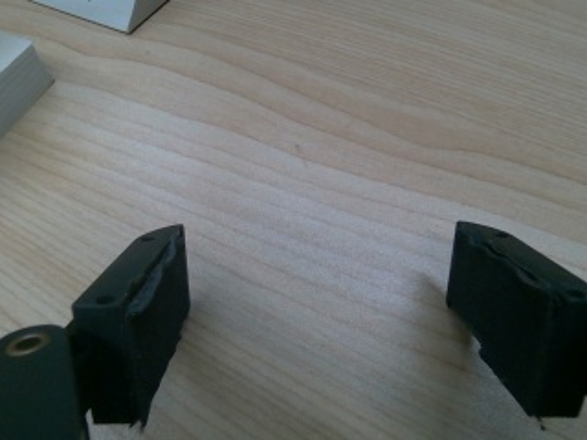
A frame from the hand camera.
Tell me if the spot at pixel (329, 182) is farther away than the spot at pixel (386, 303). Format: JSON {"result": true}
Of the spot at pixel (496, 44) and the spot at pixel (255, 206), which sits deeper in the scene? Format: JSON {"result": "spot at pixel (496, 44)"}
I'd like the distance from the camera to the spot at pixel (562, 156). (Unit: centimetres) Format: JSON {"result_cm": 13.2}
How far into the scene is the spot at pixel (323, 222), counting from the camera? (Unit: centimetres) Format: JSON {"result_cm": 11.8}
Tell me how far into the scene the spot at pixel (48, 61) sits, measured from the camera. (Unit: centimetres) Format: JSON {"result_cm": 15.2}
